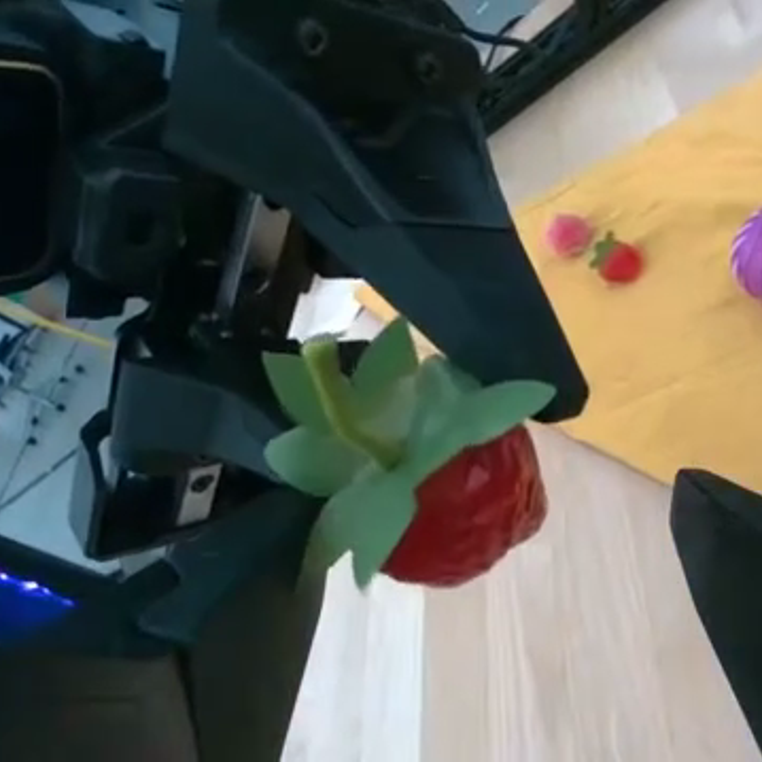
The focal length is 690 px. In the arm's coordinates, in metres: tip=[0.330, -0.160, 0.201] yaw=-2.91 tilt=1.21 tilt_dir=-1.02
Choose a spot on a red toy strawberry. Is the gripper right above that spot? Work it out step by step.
Red toy strawberry: pixel (461, 491)
Spot straight below the gripper: (508, 505)
Gap right in the image ≈ 0.007 m (as if seen from straight overhead; perspective puts the point's pixel left of the landing spot)
Gap up in the image ≈ -0.010 m (as if seen from straight overhead; perspective puts the point's pixel above the landing spot)
Image right, in the arm's axes = (cos(yaw), sin(yaw)) = (cos(-2.91), sin(-2.91)) = (-0.973, -0.230)
Image up, in the arm's axes = (-sin(yaw), cos(yaw)) = (0.230, -0.973)
Move = gap right × image right + gap up × image up = 0.007 × (-0.973, -0.230) + (-0.010) × (0.230, -0.973) = (-0.009, 0.008) m
New position = tip + move = (0.330, -0.160) + (-0.009, 0.008) = (0.321, -0.152) m
Distance to move = √((-0.009)² + 0.008²) = 0.012 m
Lined up (within 0.02 m)? 0.012 < 0.02, so yes
